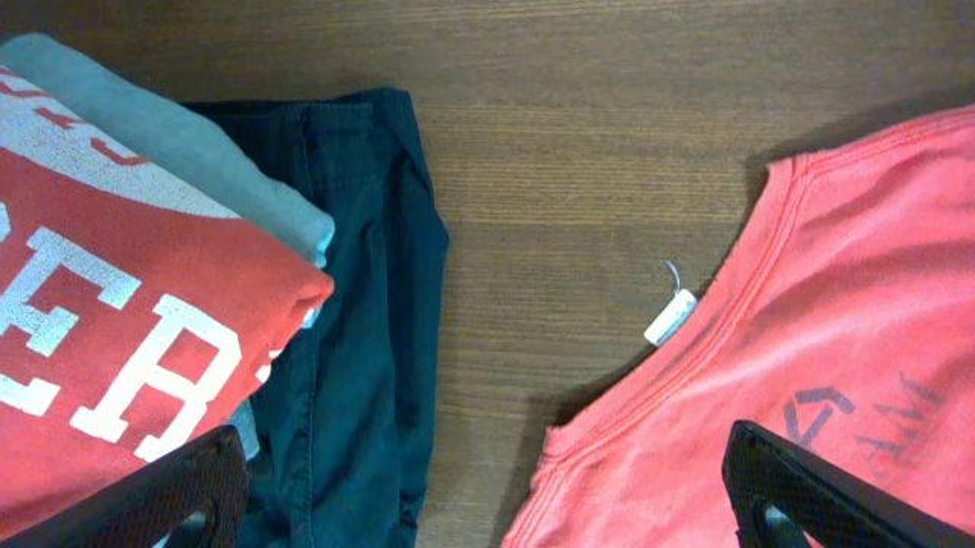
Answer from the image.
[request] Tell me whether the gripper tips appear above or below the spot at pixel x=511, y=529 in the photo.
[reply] In the photo, the gripper tips are above the spot at pixel x=511, y=529.
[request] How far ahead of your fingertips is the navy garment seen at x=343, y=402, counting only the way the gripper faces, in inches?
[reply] It's 4.4 in.
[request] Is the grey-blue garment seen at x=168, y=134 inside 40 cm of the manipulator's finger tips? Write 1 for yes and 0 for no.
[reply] 1
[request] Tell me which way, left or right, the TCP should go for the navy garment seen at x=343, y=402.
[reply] Left for the navy garment seen at x=343, y=402.
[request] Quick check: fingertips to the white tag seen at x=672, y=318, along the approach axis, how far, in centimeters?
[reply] Looks like 15.4 cm.
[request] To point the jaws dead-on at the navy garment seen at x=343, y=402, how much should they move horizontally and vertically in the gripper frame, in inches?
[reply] The gripper should go 2.7 in to the left and 3.3 in down.
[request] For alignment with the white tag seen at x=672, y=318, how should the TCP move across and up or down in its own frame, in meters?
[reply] The sideways and vertical offset from the gripper's axis to the white tag seen at x=672, y=318 is 0.098 m to the right and 0.064 m down.
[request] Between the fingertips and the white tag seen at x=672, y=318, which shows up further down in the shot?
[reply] In the shot, the fingertips appear further down.
